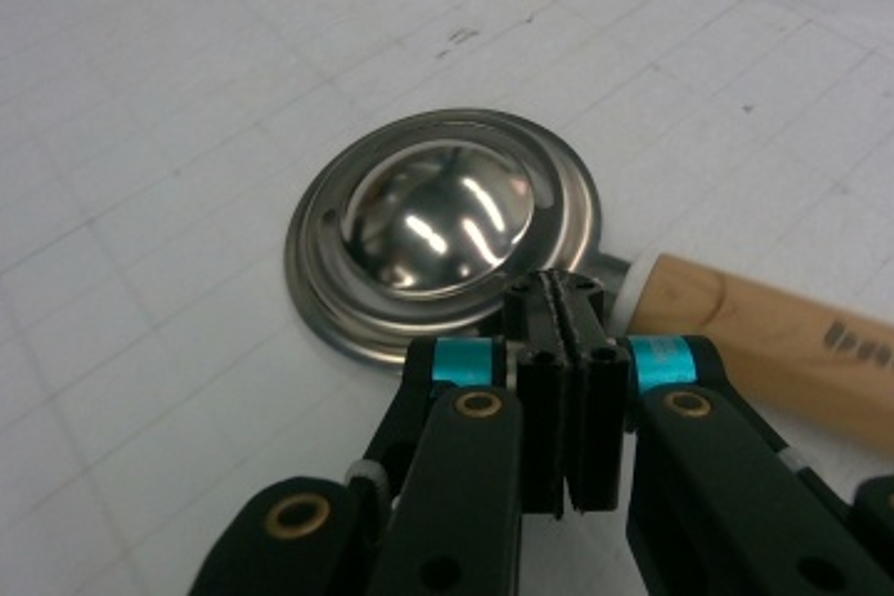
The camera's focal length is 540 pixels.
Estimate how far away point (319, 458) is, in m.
0.104
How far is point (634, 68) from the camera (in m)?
0.151
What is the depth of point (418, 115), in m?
0.143
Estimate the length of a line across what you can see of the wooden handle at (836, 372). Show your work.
Actual size: about 2.2 cm
Edge pixels: (818, 423), (858, 316)
Size in the image = sqrt((858 - 818)^2 + (423 - 316)^2) = 114 px
